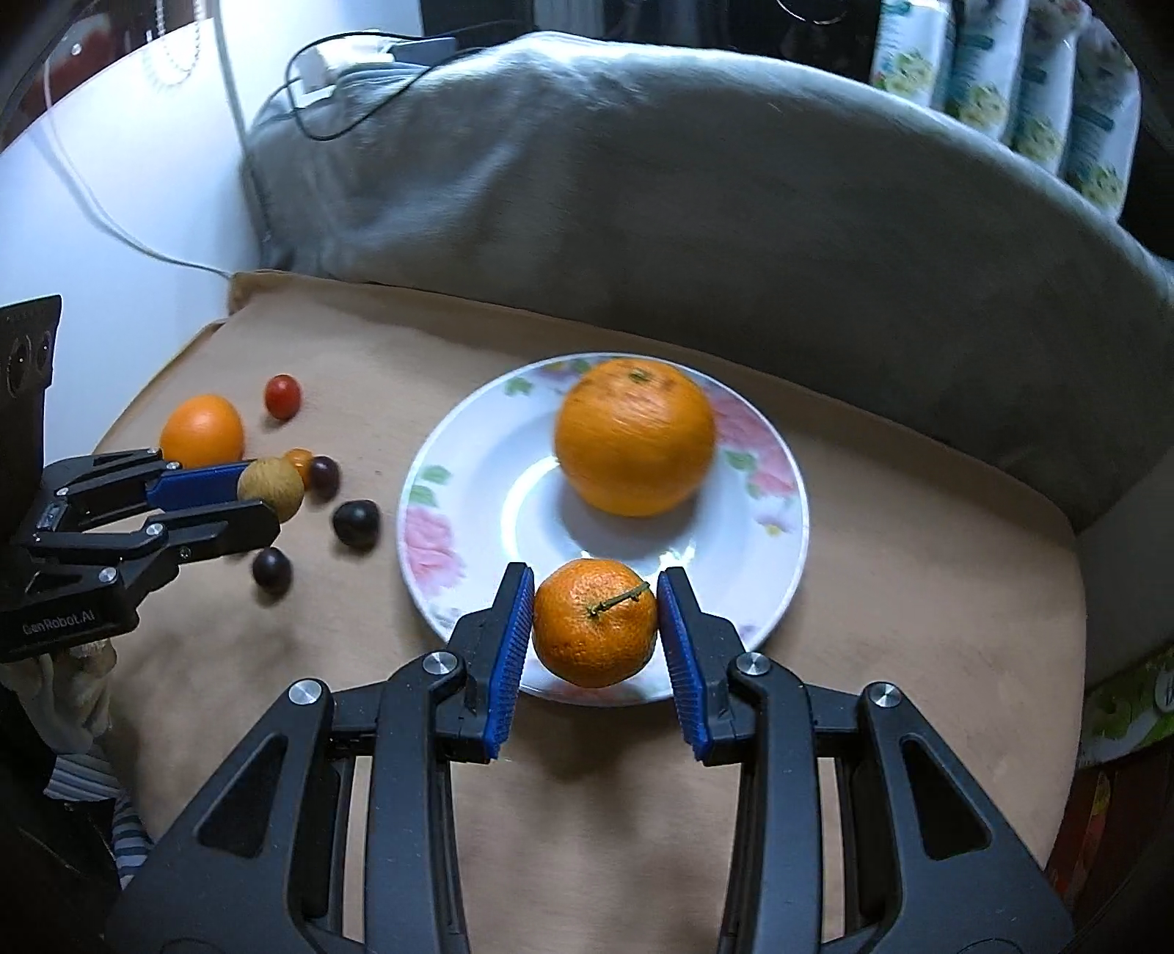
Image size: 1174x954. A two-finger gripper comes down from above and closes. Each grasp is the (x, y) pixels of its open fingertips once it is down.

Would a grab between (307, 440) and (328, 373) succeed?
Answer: No

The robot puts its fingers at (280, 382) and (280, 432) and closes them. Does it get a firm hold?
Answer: Yes

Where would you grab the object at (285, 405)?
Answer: [[273, 435], [296, 372]]

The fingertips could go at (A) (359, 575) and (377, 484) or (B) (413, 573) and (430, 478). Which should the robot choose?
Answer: A

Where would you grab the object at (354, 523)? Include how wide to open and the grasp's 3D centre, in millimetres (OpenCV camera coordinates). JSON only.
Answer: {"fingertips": [[353, 563], [368, 494]], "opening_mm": 41, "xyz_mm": [-118, 33, 210]}

